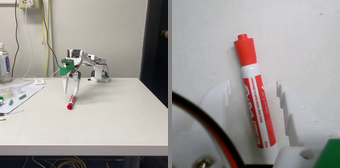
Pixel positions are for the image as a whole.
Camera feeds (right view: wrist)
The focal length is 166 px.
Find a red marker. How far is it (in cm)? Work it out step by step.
Pixel: (253, 95)
Opposite edges: (241, 33), (267, 146)
Size in the image = √((267 − 241)² + (146 − 33)²) = 116 px
Physical size ≈ 11.3 cm
Distance from the camera = focal length × physical size ÷ size in the image = 166 × 11.3 ÷ 116 = 16.2 cm
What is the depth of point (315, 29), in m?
0.182
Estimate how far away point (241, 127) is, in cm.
16.9
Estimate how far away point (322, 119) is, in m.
0.178
